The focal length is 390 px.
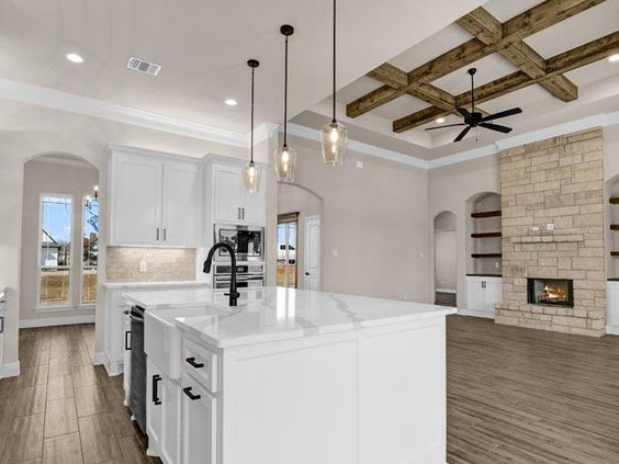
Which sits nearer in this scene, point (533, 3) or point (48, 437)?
point (48, 437)

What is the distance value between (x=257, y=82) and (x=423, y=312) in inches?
135

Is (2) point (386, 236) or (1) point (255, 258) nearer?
(1) point (255, 258)

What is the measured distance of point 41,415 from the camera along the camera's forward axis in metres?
3.15

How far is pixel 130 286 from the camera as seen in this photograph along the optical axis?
14.6 ft

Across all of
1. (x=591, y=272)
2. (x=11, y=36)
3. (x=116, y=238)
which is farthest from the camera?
(x=591, y=272)

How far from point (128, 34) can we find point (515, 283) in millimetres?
6811

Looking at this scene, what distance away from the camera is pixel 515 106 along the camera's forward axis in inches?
249

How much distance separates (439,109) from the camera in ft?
19.9

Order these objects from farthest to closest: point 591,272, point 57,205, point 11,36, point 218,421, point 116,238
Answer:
point 57,205 > point 591,272 > point 116,238 > point 11,36 > point 218,421

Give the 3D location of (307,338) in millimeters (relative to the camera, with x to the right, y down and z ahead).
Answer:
(-4, 450, 1636)

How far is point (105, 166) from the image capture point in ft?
16.1

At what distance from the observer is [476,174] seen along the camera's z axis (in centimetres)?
791

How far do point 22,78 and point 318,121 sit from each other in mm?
3763

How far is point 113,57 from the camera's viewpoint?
3.99 m

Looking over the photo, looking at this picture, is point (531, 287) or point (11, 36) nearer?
point (11, 36)

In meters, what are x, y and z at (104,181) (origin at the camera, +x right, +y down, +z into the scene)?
(-2.47, -0.60, 4.90)

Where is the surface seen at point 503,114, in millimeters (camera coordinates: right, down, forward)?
(2394, -1440, 4760)

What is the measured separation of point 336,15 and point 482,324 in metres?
5.83

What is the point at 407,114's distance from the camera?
6805 millimetres

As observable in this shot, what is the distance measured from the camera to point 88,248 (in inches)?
310

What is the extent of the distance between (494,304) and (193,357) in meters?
7.11

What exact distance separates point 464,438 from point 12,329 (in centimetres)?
456
